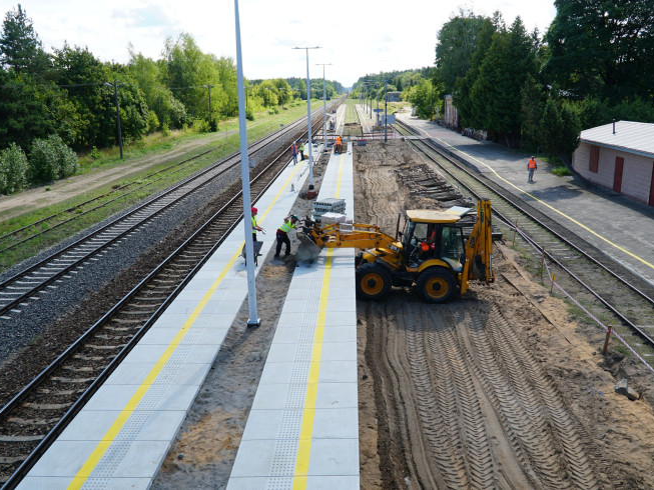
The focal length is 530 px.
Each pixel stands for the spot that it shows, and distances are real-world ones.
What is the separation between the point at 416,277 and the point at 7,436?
9955 mm

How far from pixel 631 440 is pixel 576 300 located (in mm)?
6535

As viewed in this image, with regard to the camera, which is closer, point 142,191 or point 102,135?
point 142,191

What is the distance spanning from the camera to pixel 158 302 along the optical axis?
14.7 meters

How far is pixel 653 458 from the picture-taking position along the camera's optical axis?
8.30m

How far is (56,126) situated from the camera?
42.6m

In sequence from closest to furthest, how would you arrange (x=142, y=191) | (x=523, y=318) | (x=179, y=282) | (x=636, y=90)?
1. (x=523, y=318)
2. (x=179, y=282)
3. (x=142, y=191)
4. (x=636, y=90)

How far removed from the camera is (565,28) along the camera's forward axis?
41214 mm

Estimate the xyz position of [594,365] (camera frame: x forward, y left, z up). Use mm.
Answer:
(11179, -5666, -2557)

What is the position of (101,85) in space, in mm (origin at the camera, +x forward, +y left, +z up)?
(48251, 20167, 14304)

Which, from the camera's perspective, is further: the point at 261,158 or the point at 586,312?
the point at 261,158

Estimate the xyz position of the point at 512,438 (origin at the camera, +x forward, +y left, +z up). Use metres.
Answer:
(8.98, -3.14, -3.29)

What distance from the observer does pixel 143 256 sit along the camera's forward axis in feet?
61.8

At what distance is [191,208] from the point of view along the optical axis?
26203 mm

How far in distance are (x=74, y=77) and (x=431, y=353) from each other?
46772mm

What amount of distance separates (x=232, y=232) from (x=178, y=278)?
511 cm

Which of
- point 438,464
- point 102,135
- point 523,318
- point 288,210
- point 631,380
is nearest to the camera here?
point 438,464

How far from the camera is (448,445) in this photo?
8.85 m

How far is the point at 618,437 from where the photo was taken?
8.86 meters

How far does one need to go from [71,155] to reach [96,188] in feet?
24.6

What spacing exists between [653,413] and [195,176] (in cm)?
3062

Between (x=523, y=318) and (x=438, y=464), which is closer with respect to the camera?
(x=438, y=464)

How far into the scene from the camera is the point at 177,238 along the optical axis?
20.9 metres
